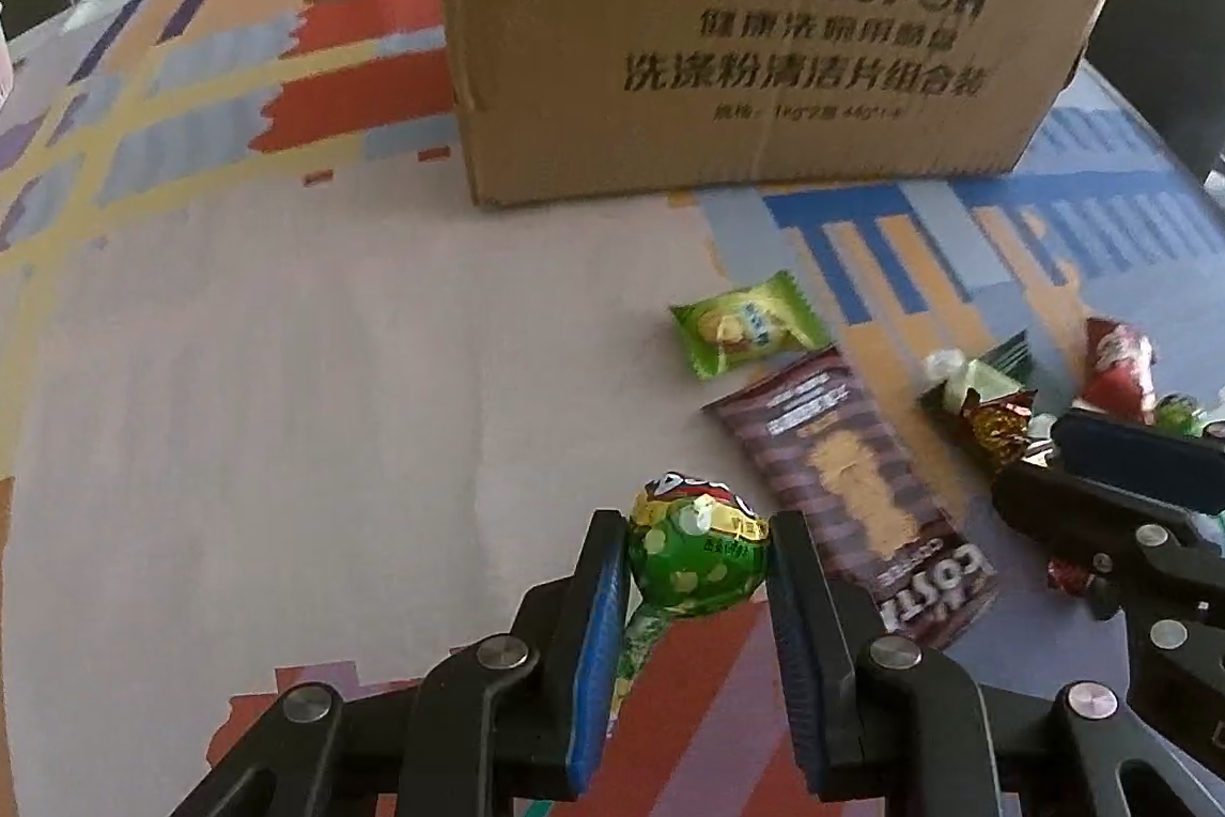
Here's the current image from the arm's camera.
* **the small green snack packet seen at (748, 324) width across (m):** 0.021
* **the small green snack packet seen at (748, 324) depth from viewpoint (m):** 0.188
